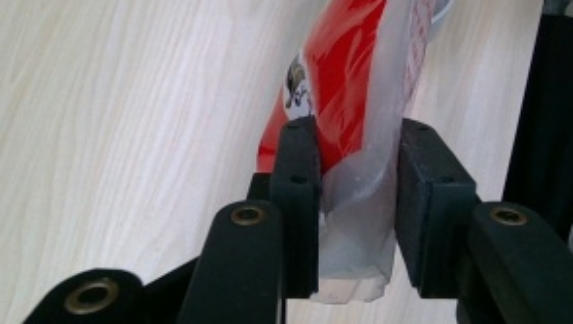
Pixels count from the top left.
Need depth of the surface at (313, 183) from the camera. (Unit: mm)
85 millimeters
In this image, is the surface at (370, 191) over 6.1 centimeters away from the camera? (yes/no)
Yes
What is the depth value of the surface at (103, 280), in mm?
67 millimeters
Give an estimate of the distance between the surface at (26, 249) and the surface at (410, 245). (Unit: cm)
36.3 centimeters
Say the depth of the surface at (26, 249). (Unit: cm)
36.1 centimeters
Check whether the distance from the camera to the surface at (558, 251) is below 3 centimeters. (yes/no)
No
